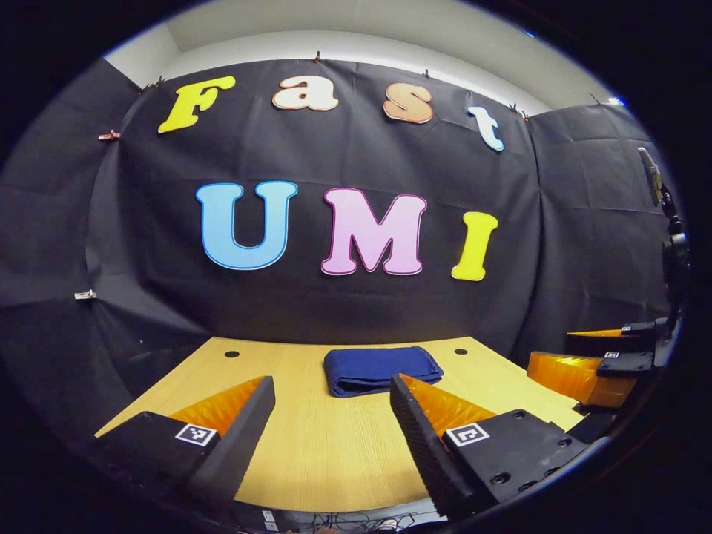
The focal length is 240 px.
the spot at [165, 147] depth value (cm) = 52.8
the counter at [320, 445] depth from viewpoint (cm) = 37.1
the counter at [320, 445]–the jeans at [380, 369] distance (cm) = 31.5
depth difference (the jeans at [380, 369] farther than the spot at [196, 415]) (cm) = 56.1
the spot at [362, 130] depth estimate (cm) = 67.8
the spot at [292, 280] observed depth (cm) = 76.4
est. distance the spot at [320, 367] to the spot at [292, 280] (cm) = 34.4
